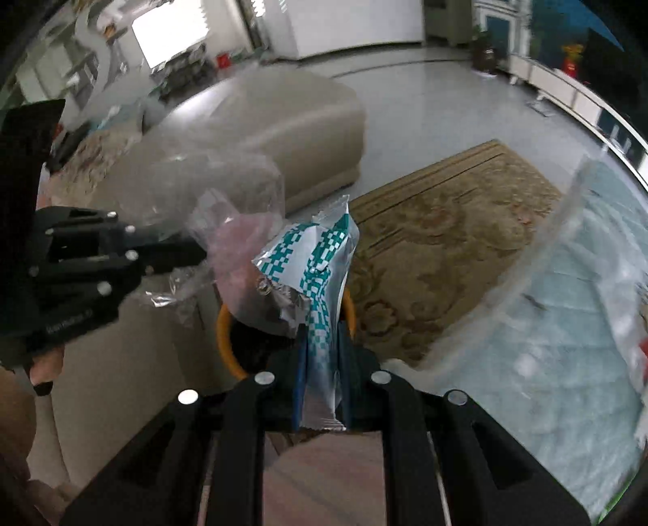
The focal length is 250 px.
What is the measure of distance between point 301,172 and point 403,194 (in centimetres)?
39.0

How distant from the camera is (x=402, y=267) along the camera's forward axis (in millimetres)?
708

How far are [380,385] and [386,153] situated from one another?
1.135 meters

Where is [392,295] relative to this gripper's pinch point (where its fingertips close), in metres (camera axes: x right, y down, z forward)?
(0.189, 0.037, 0.542)

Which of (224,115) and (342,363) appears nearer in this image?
(342,363)

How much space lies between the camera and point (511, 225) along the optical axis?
0.706 meters

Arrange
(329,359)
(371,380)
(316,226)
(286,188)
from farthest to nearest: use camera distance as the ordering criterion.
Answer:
(286,188) → (316,226) → (329,359) → (371,380)

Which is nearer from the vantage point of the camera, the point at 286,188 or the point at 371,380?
the point at 371,380

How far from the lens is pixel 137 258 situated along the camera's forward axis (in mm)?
102

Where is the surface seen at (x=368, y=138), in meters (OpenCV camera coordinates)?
(0.221, -0.649, 1.107)

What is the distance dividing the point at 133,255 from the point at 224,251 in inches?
2.20

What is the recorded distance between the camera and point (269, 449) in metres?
0.496

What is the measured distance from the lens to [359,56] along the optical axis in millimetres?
2163

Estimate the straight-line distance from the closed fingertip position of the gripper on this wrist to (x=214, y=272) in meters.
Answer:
0.078

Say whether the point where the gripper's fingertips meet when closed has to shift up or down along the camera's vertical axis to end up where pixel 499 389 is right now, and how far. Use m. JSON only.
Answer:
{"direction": "down", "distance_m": 0.054}

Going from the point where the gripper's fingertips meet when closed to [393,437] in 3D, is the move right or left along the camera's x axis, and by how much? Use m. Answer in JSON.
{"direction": "right", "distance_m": 0.017}

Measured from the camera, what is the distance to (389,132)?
111.9 centimetres

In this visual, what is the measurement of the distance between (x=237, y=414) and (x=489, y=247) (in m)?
0.851

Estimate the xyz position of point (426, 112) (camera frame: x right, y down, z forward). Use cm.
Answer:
(62.6, -95.5, 120.4)

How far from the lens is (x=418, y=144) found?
1.028m

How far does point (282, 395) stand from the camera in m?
0.073

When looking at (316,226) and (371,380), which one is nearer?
(371,380)

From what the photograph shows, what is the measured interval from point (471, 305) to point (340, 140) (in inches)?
23.92

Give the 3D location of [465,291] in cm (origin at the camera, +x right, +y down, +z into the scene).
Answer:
(40.8, 6.4, 63.3)

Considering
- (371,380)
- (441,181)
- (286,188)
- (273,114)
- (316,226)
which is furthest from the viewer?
(441,181)

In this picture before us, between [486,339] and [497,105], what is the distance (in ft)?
6.790

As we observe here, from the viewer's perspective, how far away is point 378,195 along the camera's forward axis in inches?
34.12
